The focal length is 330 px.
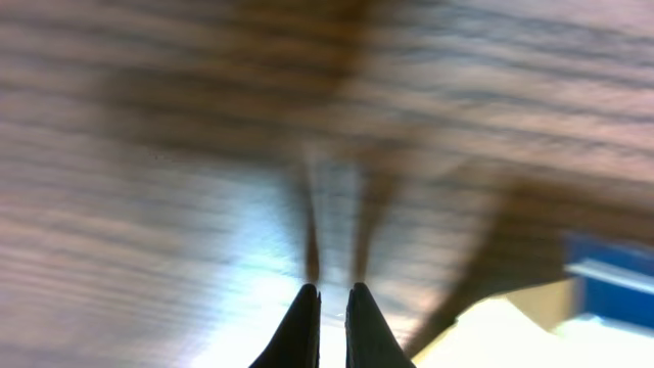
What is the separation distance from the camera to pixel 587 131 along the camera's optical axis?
72mm

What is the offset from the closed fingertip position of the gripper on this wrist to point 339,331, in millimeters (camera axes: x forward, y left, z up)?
(22, -5, -18)

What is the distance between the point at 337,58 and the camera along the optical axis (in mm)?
63

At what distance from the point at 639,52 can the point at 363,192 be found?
2.36 inches

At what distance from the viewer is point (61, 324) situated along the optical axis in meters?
0.115

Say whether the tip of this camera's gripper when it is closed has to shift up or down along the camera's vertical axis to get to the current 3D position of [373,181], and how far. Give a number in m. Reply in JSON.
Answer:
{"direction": "up", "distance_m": 0.035}

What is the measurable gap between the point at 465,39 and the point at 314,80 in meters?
0.029

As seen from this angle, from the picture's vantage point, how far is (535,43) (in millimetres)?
61

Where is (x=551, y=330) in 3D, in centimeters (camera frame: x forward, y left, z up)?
(11.3, -7.7, -5.0)

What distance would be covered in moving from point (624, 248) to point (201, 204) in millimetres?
116

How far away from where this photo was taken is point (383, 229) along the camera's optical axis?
0.290 ft

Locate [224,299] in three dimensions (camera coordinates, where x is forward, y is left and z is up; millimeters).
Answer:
(106, 33, -36)

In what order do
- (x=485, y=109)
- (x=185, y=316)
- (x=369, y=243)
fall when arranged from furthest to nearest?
1. (x=185, y=316)
2. (x=369, y=243)
3. (x=485, y=109)

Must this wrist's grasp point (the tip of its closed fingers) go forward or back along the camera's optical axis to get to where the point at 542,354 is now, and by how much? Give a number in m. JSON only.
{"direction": "forward", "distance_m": 0.027}

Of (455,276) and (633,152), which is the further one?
(455,276)

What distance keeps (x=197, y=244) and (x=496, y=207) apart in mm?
80

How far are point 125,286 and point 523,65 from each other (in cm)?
12.1

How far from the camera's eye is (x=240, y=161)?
76 mm

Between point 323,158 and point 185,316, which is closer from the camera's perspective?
point 323,158

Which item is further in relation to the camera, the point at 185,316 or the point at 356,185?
the point at 185,316

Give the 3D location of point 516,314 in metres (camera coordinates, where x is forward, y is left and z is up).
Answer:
(0.109, -0.062, -0.043)

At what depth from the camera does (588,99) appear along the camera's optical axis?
0.067 metres

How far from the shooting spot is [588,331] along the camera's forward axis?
112mm

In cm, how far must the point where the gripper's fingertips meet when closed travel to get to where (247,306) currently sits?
2.9

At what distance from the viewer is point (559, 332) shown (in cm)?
11.3

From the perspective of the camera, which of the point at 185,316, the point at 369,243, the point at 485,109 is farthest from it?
the point at 185,316

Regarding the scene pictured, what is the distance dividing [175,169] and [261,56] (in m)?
0.034
